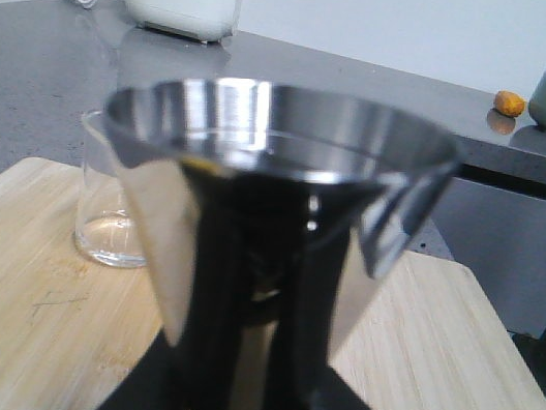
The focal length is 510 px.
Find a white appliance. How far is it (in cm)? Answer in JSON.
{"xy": [202, 12], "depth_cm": 93.7}
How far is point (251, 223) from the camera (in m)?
0.06
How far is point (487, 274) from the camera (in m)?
0.85
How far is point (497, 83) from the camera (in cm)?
127.9
